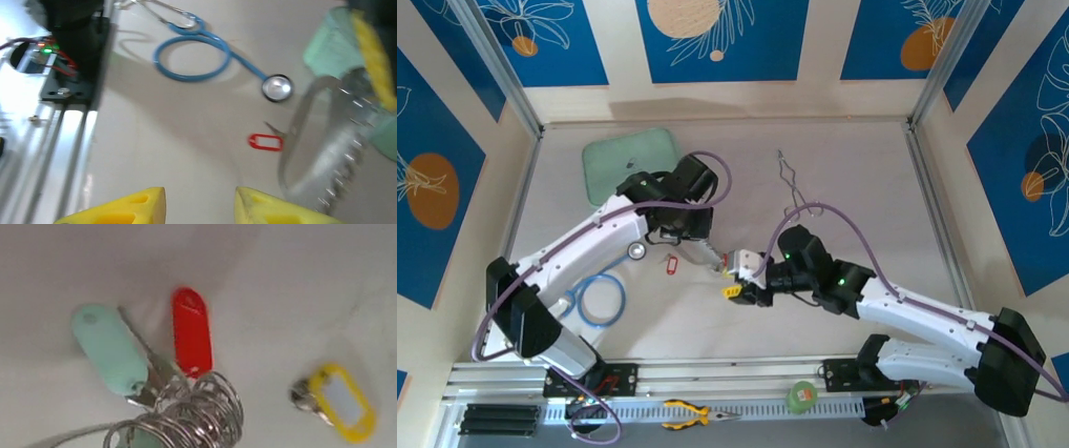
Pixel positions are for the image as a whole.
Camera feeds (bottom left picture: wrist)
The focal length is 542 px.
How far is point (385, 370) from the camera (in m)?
0.290
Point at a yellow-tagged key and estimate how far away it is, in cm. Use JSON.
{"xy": [338, 401], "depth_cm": 28.5}
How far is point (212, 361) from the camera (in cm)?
27.7
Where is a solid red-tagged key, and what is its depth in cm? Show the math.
Position in the image: (191, 331)
Endpoints: (174, 334), (209, 330)
Span in the image = √((209 - 174)² + (334 - 330)²) = 35 px
Actual span ≈ 1.8 cm
Distance = focal length × actual span / span in the image = 542 × 1.8 / 35 = 27.9 cm
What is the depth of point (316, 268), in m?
0.280
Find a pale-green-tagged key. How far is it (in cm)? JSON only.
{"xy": [110, 349], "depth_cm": 26.9}
